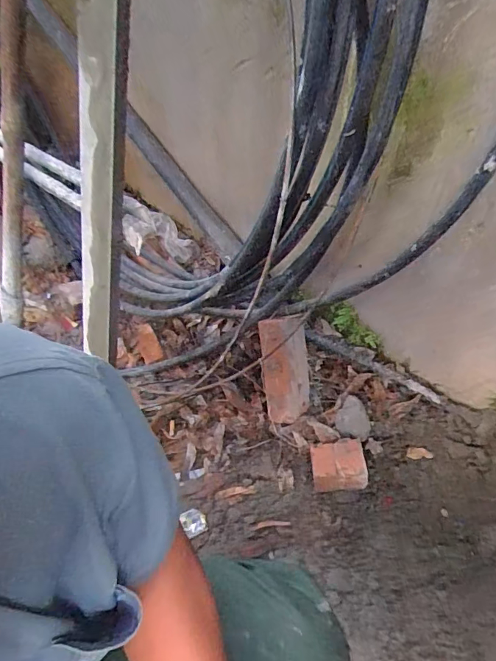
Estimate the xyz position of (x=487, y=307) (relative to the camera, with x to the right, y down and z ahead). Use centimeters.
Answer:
(40.0, -3.9, 73.2)

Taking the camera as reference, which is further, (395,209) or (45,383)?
(395,209)

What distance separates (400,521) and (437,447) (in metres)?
0.170

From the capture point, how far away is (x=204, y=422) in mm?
935

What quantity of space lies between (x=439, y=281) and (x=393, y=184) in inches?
7.38

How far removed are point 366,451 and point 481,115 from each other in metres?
0.593

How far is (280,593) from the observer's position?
1.508 ft

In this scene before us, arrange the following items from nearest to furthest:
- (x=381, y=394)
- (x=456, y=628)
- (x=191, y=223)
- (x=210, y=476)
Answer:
(x=456, y=628)
(x=210, y=476)
(x=381, y=394)
(x=191, y=223)

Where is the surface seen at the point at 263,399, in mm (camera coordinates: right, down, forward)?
(32, 147, 939)

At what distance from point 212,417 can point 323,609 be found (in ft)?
1.678

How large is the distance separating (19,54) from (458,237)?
130.4cm

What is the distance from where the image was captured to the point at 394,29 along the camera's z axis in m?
0.412

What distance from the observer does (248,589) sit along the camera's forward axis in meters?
0.465

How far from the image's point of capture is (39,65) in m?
1.280

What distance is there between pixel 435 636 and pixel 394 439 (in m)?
0.323

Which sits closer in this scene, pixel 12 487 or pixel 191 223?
pixel 12 487

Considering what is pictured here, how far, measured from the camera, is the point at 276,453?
0.846 metres

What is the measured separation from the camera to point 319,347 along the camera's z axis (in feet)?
3.266

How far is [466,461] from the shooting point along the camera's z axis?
87.0 centimetres

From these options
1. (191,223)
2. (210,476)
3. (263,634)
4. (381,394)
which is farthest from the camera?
(191,223)

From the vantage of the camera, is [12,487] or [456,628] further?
[456,628]

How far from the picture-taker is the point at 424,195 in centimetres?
69.9

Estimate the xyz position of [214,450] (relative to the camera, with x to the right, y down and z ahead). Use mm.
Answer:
(-67, 239, 876)
